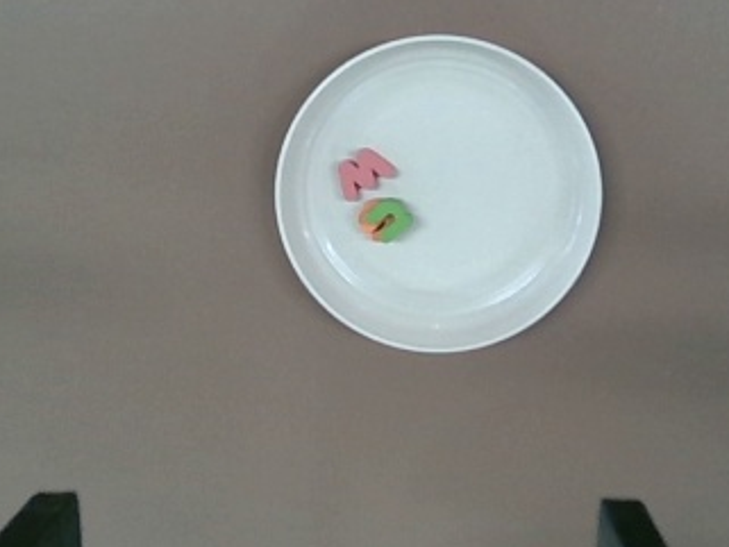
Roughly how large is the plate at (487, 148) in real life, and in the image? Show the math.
True size ≈ 19.8 cm
Edges: (275, 194), (600, 194)
Size in pixels = 600 - 275 = 325 px
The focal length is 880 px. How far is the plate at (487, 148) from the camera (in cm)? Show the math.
Distance from the camera = focal length × true size / size in pixels = 880 × 19.8 / 325 = 53.6 cm
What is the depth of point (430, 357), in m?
0.586
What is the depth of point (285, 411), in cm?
60.1
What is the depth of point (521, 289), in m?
0.559
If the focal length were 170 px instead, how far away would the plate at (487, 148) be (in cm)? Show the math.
Distance from the camera = focal length × true size / size in pixels = 170 × 19.8 / 325 = 10.4 cm
